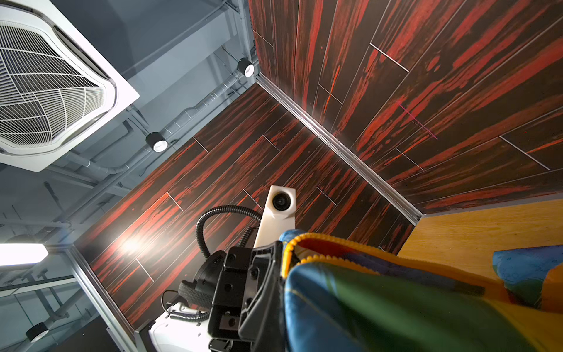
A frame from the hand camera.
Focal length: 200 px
Operator: What distance separates the spot at (x=448, y=42) from the camera?
Robot: 36.6 cm
Operator: Find the depth of the spot at (x=507, y=213).
Robot: 46.4 cm
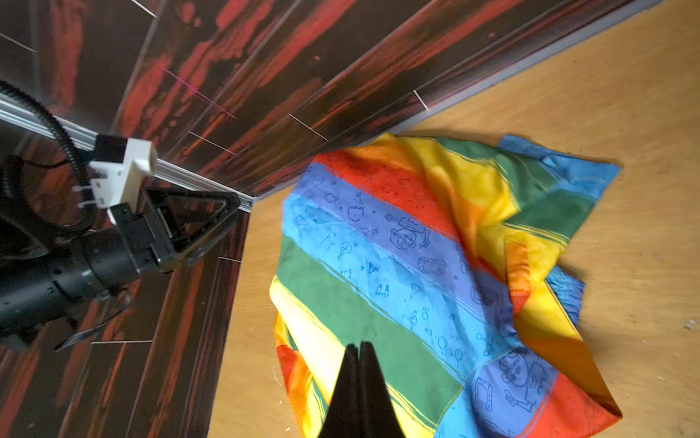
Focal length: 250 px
Operator: What distance separates the gathered blue hem located at (x=566, y=292) from the camera?
Robot: 25.9 cm
Operator: Find the depth of the spot at (x=628, y=403).
Robot: 22.0 cm
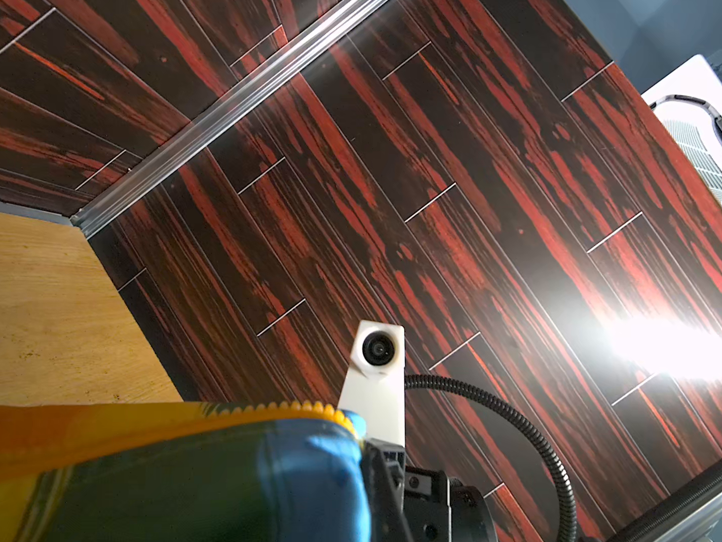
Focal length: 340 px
Operator: What distance separates the spot at (x=548, y=505) from the camera?
Robot: 59.3 cm
Operator: Find the depth of the spot at (x=109, y=215).
Robot: 63.4 cm
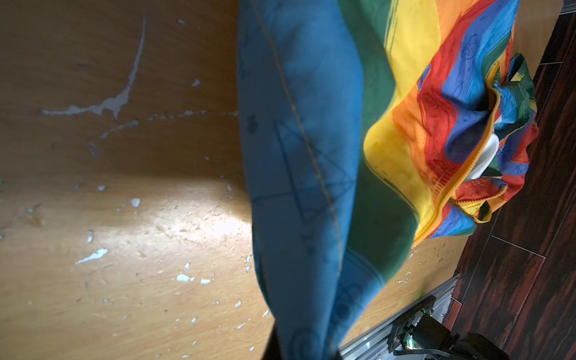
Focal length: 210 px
Operator: What distance separates the spot at (x=433, y=285) from the camera?
Robot: 50.1 cm
Operator: Find the depth of the spot at (x=438, y=79).
Robot: 19.7 cm
